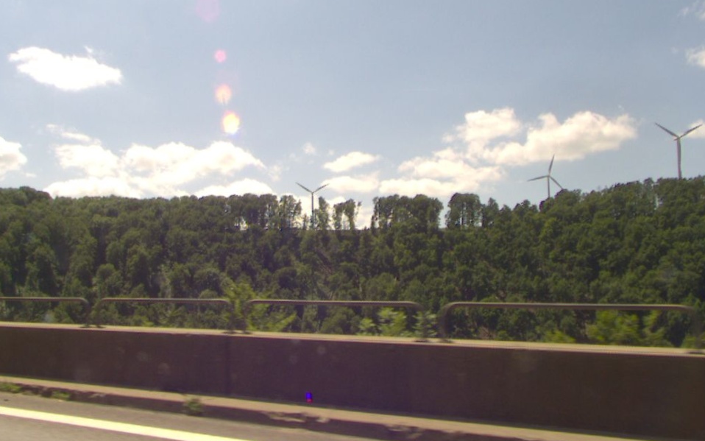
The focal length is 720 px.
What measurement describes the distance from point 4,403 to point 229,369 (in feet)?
9.50

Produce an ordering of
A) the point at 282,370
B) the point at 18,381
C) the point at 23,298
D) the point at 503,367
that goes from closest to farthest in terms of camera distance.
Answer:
the point at 503,367 → the point at 282,370 → the point at 18,381 → the point at 23,298

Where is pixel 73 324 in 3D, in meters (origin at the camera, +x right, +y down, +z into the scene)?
(-4.16, 1.48, 10.32)

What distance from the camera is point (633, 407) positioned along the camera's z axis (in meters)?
6.58

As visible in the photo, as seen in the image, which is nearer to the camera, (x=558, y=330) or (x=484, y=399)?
(x=484, y=399)

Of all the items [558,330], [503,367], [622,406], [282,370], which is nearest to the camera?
[622,406]

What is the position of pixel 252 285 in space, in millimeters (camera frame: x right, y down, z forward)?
(-2319, 1437, 16439)

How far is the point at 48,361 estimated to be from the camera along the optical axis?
9840 millimetres

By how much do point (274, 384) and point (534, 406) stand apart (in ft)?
9.48

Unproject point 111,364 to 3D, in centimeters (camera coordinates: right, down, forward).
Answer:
(-324, 186, 933)

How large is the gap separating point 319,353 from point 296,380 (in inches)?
16.5

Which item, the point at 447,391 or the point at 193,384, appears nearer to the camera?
the point at 447,391

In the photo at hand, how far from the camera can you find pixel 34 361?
32.8ft

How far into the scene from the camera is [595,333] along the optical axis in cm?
1369

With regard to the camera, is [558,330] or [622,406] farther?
[558,330]

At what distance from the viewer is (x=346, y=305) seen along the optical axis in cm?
810

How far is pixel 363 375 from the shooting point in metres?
7.72

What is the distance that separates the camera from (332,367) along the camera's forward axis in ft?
25.8

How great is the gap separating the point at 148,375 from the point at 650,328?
33.7 feet

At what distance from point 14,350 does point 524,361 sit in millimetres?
7402

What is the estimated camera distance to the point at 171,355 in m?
8.88

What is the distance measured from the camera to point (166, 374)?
29.2ft

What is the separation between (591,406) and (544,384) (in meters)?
0.44
